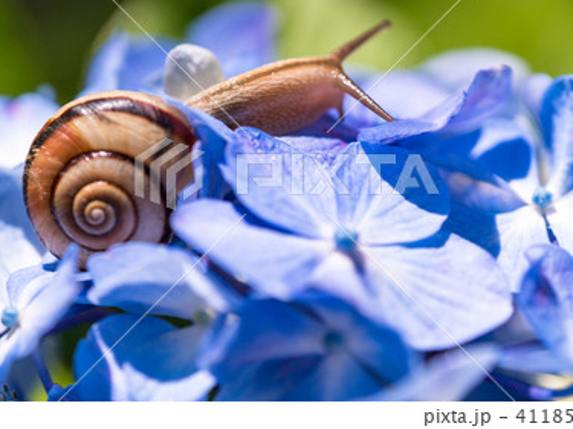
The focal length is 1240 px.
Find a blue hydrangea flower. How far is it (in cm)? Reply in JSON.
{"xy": [350, 240], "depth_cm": 14.5}
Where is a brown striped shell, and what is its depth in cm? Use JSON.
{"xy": [107, 171], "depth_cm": 15.6}
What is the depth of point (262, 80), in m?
0.183
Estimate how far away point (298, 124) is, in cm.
18.1
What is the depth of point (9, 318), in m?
0.153
